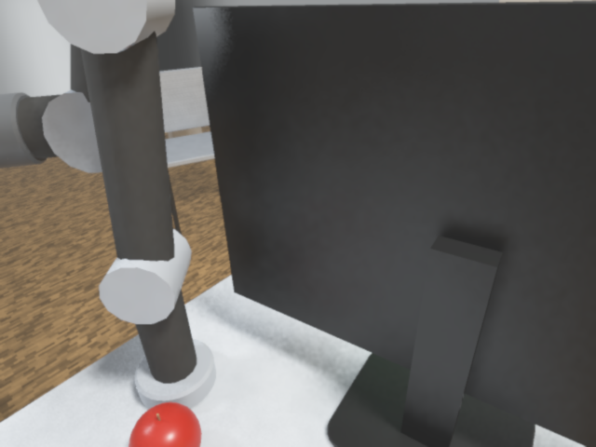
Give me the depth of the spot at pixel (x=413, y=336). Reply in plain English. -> 44.6 cm.
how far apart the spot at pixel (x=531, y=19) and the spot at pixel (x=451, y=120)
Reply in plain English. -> About 8.3 cm apart.
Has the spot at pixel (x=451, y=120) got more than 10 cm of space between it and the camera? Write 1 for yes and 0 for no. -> 1
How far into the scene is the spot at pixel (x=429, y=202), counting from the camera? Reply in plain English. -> Its depth is about 36.4 cm.
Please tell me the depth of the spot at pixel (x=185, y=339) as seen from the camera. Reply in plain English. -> I'd say 51.9 cm.
